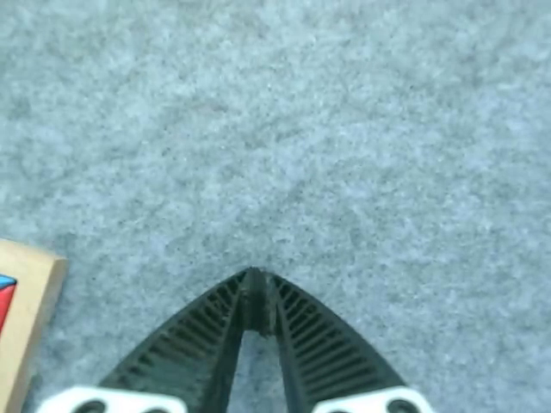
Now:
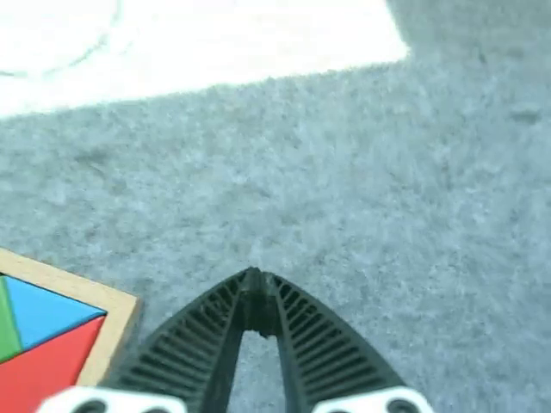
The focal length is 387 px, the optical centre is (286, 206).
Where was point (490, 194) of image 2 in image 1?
[531, 91]
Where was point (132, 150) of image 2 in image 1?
[32, 54]
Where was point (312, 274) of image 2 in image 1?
[287, 214]
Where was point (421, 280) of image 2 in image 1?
[432, 215]
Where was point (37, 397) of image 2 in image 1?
out of view
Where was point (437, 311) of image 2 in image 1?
[452, 254]
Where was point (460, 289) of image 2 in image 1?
[483, 225]
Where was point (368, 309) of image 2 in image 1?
[360, 257]
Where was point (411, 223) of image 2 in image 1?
[420, 138]
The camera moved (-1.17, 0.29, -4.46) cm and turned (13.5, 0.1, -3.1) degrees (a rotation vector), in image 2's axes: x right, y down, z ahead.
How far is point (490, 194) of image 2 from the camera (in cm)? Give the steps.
Same point in image 1: (531, 91)
Lens distortion: small
Without the rotation = (531, 91) rotated by (-13.5, -0.1, 3.1) degrees = (524, 198)
Disparity in x = 524 − 490 = 34 px
Pixels from centre = 524 − 286 = 238 px
Depth = (focal length × move right − pixels from centre × move ahead) / disparity = (387 × (-1.17) − 238 × (-4.46)) / 34 = (-452.79 − (-1061.48)) / 34 = 608.69 / 34 = 17.9 cm
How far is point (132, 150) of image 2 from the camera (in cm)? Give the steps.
Same point in image 1: (32, 54)
Lens distortion: small
Without the rotation = (32, 54) rotated by (-13.5, -0.1, 3.1) degrees = (53, 139)
Disparity in x = 53 − 132 = -79 px
Pixels from centre = 53 − 286 = -233 px
Depth = (focal length × move right − pixels from centre × move ahead) / disparity = (387 × (-1.17) − (-233) × (-4.46)) / (-79) = (-452.79 − 1039.18) / (-79) = -1491.97 / (-79) = 18.9 cm
